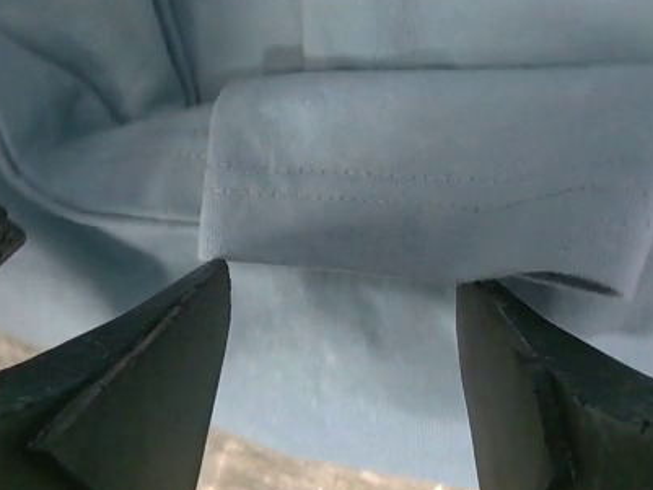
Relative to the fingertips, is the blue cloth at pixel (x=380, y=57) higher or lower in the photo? In the photo, the blue cloth at pixel (x=380, y=57) appears higher than the fingertips.
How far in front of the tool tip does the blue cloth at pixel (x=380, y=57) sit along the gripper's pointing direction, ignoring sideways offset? Still 4.6 cm.
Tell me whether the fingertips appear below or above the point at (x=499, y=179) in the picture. The fingertips appear below the point at (x=499, y=179) in the picture.
